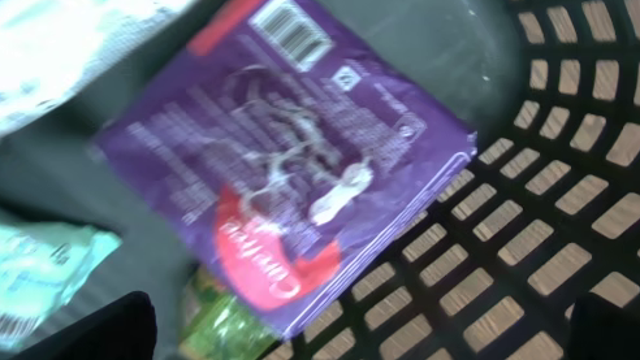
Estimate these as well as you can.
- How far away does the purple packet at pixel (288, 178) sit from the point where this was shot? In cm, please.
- 17.6 cm.
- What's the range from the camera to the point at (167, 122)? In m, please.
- 0.186 m.
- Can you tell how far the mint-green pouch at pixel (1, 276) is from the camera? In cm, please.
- 22.3 cm.
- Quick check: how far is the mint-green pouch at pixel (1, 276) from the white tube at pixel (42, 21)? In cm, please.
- 12.9 cm.
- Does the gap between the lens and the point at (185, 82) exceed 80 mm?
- Yes.
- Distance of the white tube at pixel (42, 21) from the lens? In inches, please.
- 7.0 in.
